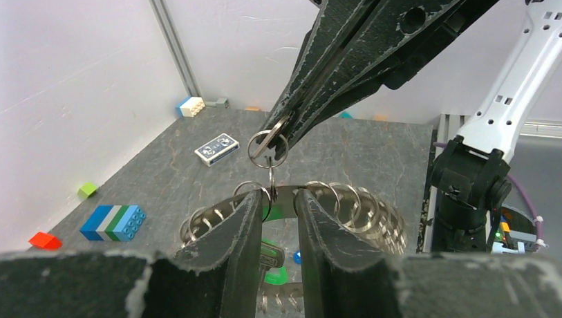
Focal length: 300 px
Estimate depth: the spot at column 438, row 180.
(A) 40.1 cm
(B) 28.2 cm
A
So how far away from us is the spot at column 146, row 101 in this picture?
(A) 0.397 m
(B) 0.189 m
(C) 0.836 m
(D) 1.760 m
C
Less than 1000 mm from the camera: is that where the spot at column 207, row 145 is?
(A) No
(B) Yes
B
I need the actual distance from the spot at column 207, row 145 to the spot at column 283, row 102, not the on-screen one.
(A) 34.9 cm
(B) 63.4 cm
B
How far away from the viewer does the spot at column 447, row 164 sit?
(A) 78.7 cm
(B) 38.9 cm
B
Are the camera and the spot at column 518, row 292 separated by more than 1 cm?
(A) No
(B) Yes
B
